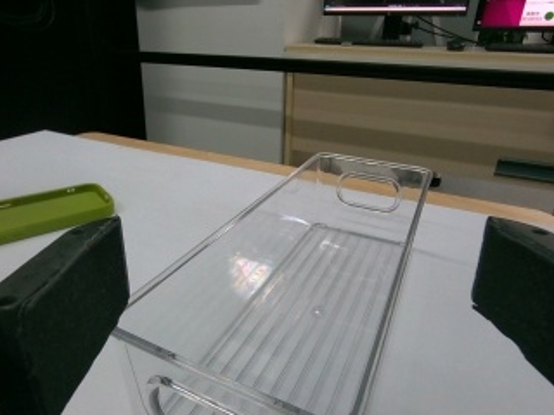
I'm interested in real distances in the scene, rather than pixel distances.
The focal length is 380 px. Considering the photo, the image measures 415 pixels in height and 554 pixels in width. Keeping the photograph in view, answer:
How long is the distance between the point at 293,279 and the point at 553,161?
1.329 metres

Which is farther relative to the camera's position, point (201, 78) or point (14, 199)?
point (201, 78)

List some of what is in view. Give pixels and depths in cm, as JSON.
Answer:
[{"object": "case", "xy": [21, 215], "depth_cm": 36.6}]

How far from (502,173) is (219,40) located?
1.190m

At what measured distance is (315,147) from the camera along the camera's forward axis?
159.3cm

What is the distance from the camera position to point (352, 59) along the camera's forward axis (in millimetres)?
1346

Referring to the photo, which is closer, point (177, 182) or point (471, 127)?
point (177, 182)

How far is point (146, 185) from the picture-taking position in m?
0.453

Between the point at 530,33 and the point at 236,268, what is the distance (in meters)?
1.750

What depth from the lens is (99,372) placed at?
0.203 metres

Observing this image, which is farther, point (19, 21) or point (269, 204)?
point (19, 21)

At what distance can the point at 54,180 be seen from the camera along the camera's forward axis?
460 mm

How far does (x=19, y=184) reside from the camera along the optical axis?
44.5 centimetres

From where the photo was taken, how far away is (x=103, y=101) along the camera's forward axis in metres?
1.518

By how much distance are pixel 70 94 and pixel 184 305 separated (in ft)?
5.283

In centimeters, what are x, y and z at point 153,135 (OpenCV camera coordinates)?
(-63.1, -36.5, 189.5)

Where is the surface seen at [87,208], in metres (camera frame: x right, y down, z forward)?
(-0.194, 0.001, 0.378)

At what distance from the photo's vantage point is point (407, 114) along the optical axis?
1383 mm
